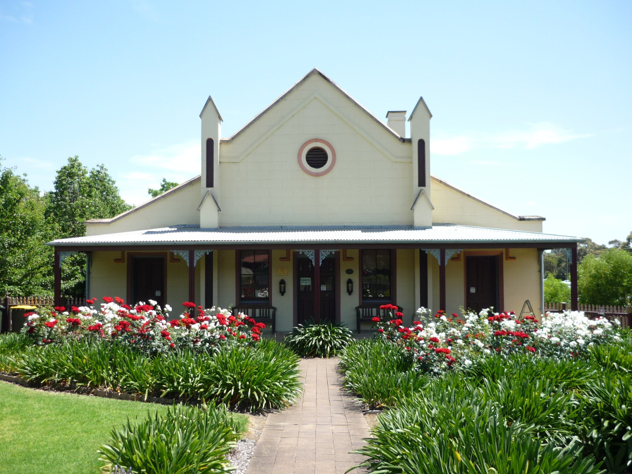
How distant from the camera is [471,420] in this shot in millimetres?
4508

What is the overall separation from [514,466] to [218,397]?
457 cm

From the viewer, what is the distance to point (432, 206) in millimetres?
14695

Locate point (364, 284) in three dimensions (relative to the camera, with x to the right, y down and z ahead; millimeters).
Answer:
(1540, 1508, 14664)

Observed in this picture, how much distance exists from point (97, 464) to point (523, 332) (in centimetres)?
730

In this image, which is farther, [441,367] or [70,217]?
[70,217]

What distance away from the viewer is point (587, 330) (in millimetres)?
8195

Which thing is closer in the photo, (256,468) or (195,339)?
(256,468)

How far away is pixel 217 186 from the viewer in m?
15.1

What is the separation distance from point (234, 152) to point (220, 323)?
322 inches

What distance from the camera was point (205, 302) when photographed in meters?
14.4

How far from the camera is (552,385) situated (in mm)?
5785

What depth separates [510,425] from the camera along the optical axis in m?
5.11

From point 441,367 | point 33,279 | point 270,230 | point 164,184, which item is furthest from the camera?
point 164,184

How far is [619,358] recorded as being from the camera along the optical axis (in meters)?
7.39

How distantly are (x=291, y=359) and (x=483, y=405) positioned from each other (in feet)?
13.7

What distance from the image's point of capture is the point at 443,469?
3.88m

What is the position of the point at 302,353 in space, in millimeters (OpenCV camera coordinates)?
(-327, 2816, 11172)

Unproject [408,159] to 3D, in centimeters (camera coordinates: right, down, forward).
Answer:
(303, -254, 1515)

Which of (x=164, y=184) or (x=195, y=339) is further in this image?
(x=164, y=184)

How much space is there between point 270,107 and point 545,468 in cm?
1337

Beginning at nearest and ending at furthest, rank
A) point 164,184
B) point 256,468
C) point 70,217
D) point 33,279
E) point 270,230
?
1. point 256,468
2. point 270,230
3. point 33,279
4. point 70,217
5. point 164,184

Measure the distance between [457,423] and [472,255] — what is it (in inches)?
437
